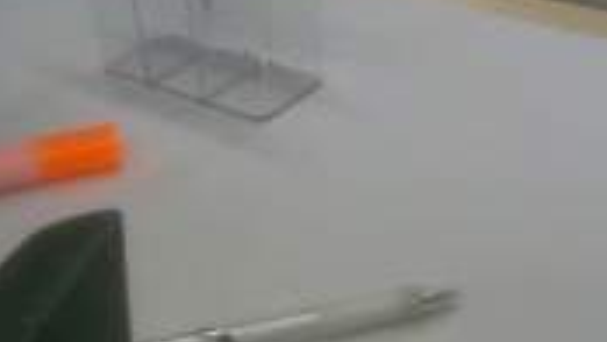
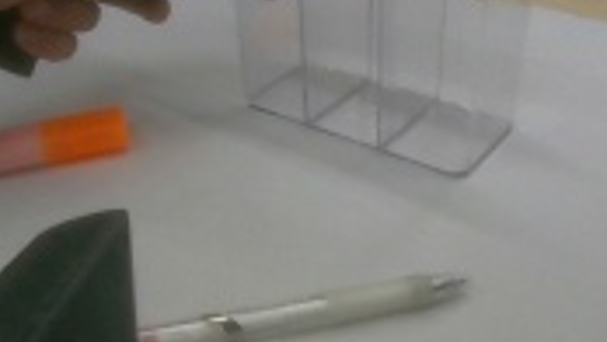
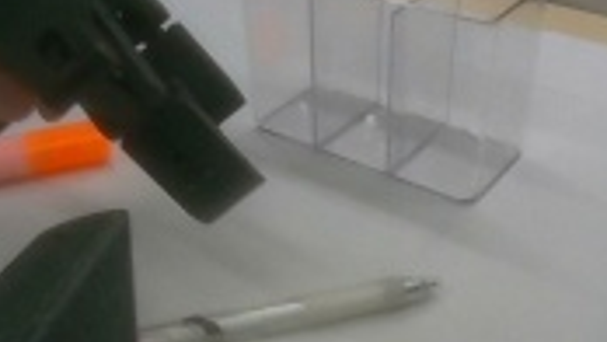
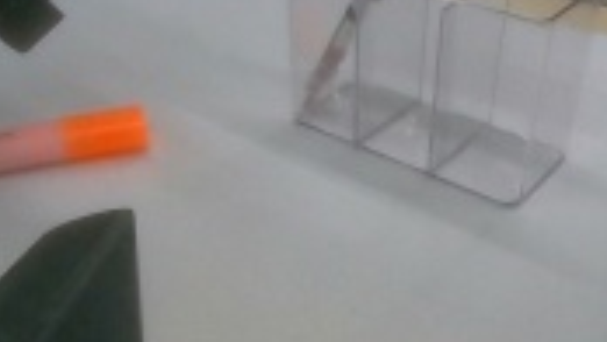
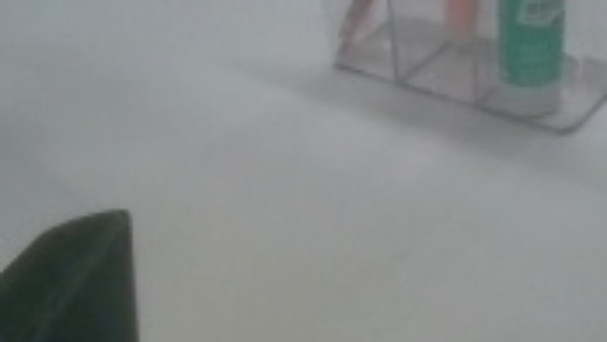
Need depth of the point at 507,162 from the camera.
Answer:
Maybe 29.5 cm.
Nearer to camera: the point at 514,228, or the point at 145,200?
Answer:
The point at 514,228, it seems.
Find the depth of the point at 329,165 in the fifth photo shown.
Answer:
About 31.0 cm.
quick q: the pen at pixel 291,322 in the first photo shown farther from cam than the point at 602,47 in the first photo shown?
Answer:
No.
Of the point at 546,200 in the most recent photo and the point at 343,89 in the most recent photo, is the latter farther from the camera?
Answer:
Yes.
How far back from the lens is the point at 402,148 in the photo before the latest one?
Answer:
The point at 402,148 in the photo before the latest one sits about 35.2 cm away.
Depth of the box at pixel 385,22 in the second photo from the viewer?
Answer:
It's about 31.4 cm away.
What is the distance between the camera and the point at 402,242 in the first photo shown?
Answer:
About 31.1 cm.
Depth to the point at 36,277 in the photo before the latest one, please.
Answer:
Approximately 7.8 cm.
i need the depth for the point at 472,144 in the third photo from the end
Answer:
About 32.0 cm.
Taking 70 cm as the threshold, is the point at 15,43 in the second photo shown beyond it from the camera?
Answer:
No.
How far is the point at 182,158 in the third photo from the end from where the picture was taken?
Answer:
22.1 cm, roughly.
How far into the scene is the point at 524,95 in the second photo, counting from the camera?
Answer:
It's about 39.3 cm away.
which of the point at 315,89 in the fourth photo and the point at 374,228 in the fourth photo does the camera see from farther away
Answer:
My answer is the point at 315,89 in the fourth photo.
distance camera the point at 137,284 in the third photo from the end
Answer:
I'd say 29.8 cm.
